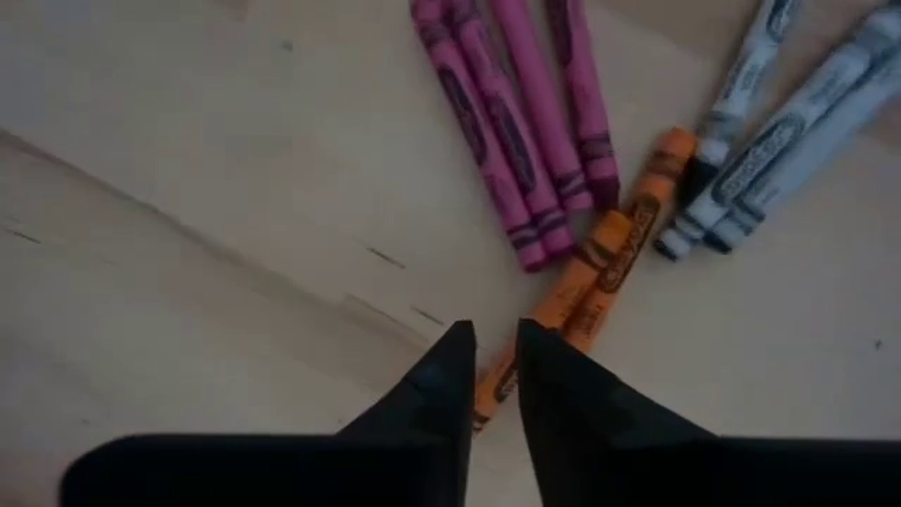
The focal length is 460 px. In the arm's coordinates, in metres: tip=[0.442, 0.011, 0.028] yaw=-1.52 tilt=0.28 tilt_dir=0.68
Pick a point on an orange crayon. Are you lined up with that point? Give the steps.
Orange crayon: pixel (655, 192)
Spot straight below the gripper: (504, 302)
Offset right in the image ≈ 0.040 m
Offset up in the image ≈ 0.033 m
Image right, in the arm's axes = (cos(yaw), sin(yaw)) = (cos(-1.52), sin(-1.52)) = (0.051, -0.999)
Image up, in the arm's axes = (-sin(yaw), cos(yaw)) = (0.999, 0.051)
Move = offset right * image right + offset up * image up = 0.040 * (0.051, -0.999) + 0.033 * (0.999, 0.051) = (0.035, -0.038) m
New position = tip + move = (0.442, 0.011) + (0.035, -0.038) = (0.477, -0.027) m
Distance to move = sqrt(0.035^2 + (-0.038)^2) = 0.052 m
Lined up (within 0.02 m)? 0.052 >= 0.02, so no
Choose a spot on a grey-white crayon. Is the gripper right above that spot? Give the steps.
Grey-white crayon: pixel (874, 41)
Spot straight below the gripper: (504, 302)
Offset right in the image ≈ 0.090 m
Offset up in the image ≈ 0.071 m
Image right, in the arm's axes = (cos(yaw), sin(yaw)) = (cos(-1.52), sin(-1.52)) = (0.051, -0.999)
Image up, in the arm's axes = (-sin(yaw), cos(yaw)) = (0.999, 0.051)
Move = offset right * image right + offset up * image up = 0.090 * (0.051, -0.999) + 0.071 * (0.999, 0.051) = (0.076, -0.086) m
New position = tip + move = (0.442, 0.011) + (0.076, -0.086) = (0.518, -0.075) m
Distance to move = sqrt(0.076^2 + (-0.086)^2) = 0.115 m
Lined up (within 0.02 m)? 0.115 >= 0.02, so no
